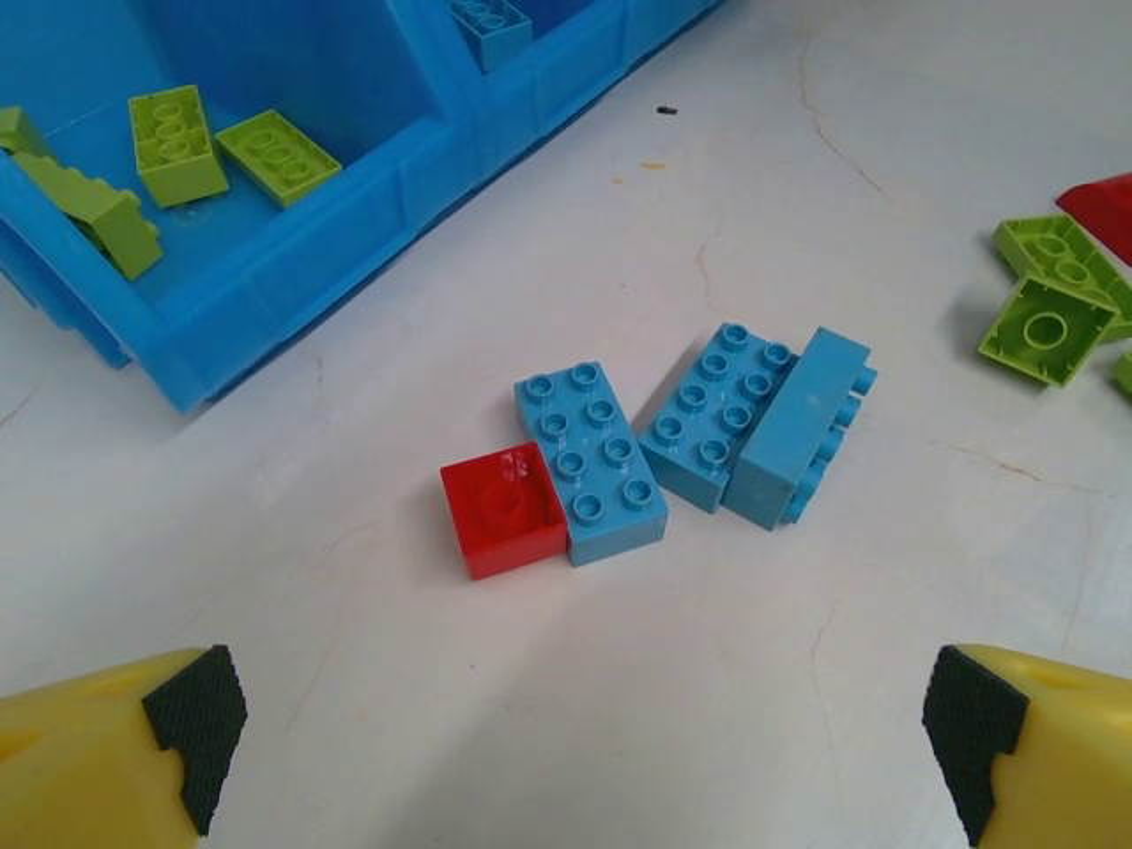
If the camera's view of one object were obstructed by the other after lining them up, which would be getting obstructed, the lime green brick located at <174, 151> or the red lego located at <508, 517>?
the lime green brick
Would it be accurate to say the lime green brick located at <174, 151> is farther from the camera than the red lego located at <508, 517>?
yes
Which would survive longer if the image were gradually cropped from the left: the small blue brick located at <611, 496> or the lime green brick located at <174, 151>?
the small blue brick
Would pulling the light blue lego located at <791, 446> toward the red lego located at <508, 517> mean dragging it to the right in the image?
no
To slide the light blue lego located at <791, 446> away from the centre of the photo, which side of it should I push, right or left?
left
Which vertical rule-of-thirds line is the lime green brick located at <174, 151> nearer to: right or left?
left
